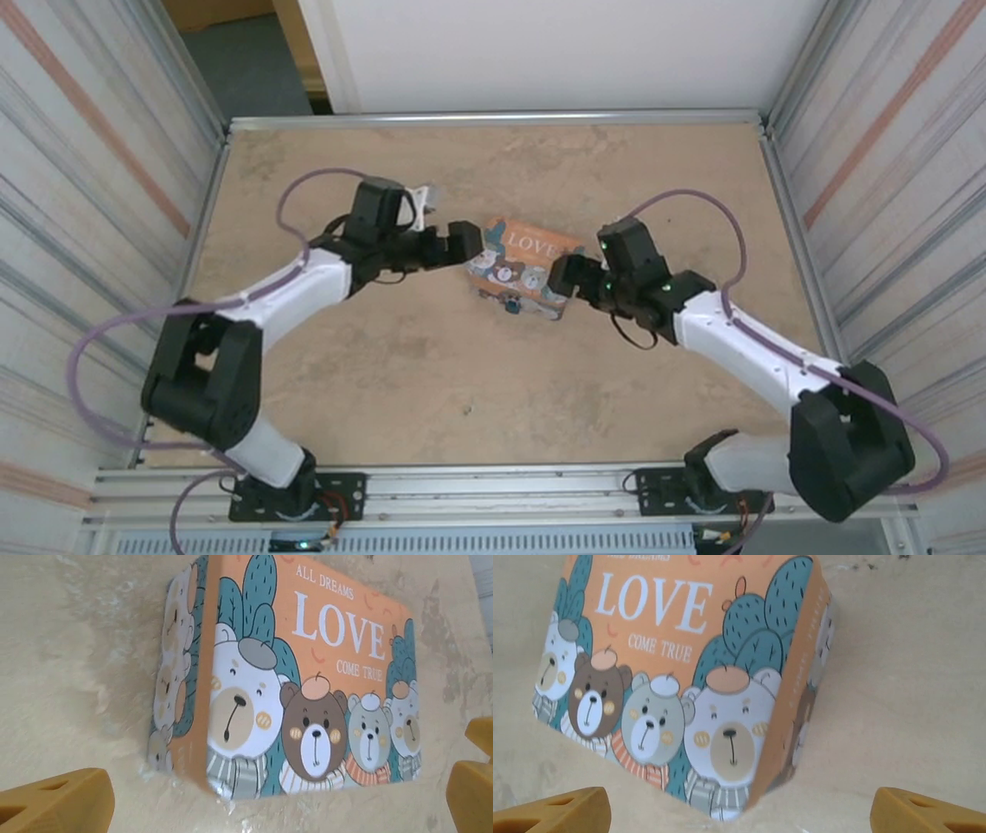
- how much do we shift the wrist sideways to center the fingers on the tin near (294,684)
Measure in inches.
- 0.4 inches to the right
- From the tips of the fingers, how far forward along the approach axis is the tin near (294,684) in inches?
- 3.2 inches
